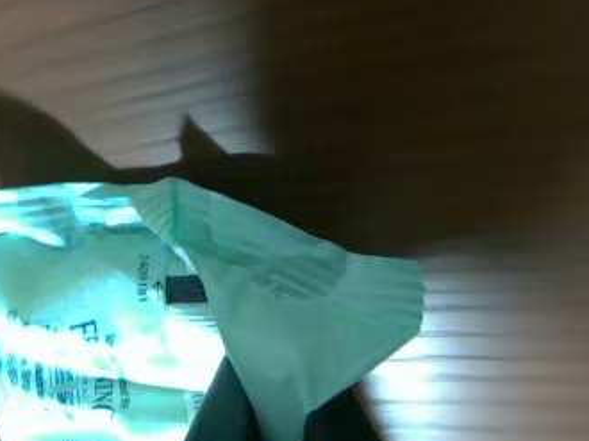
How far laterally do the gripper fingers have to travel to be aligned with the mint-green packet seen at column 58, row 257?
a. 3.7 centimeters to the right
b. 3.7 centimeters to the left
b
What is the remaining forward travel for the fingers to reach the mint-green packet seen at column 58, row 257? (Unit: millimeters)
15 millimeters
